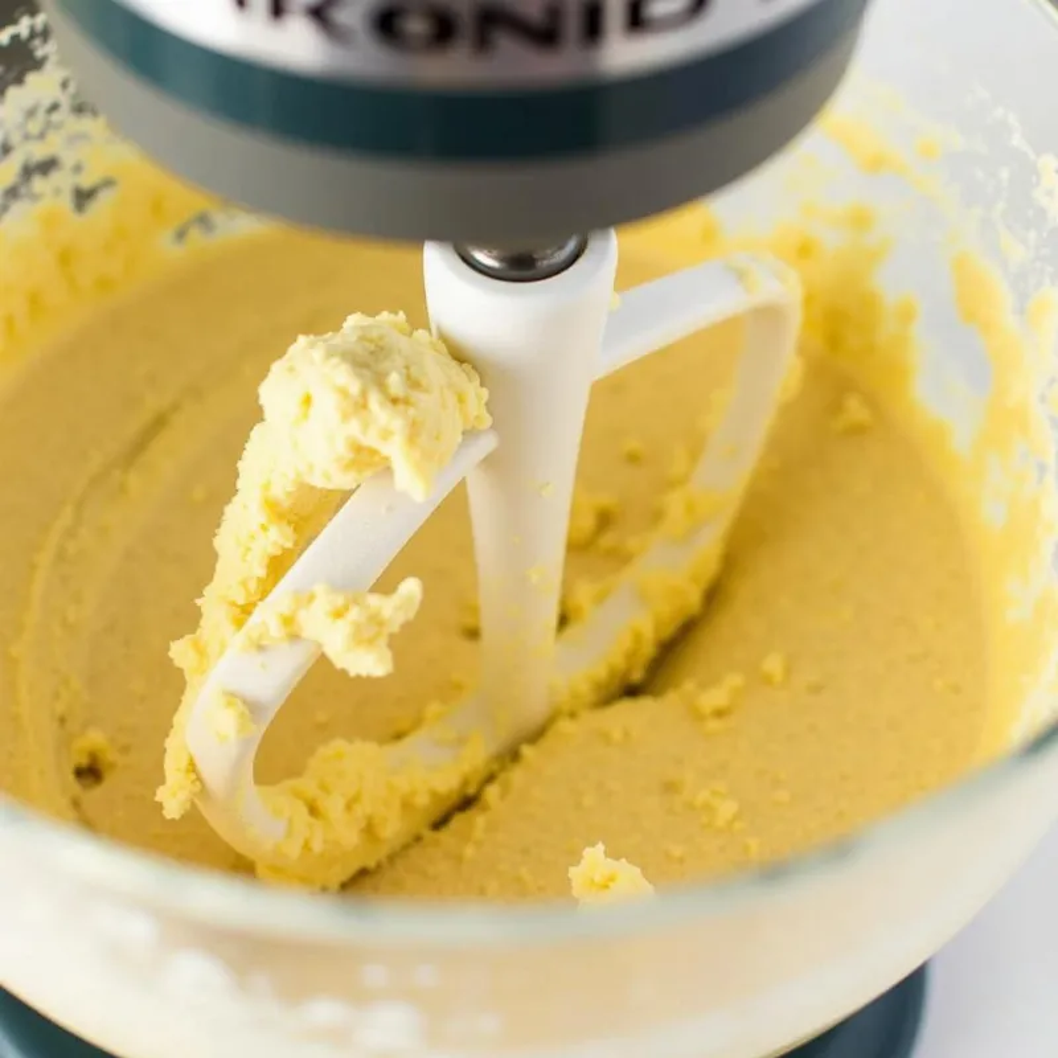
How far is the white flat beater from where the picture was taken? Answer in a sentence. It's about 399 mm away.
